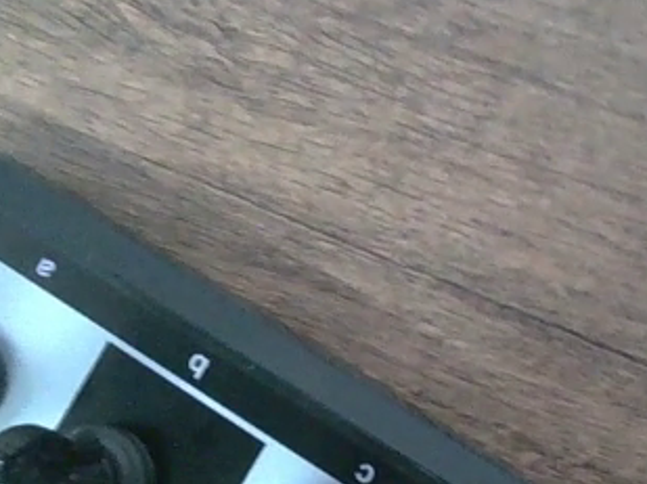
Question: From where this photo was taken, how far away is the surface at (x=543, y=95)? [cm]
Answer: 14 centimetres

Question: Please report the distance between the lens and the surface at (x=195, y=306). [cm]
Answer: 13 centimetres

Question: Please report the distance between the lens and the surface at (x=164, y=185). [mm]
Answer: 160 millimetres

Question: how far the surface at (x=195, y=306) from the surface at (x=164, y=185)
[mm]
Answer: 34 millimetres

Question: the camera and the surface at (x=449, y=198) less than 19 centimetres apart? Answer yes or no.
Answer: Yes

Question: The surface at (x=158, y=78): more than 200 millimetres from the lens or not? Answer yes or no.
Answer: No

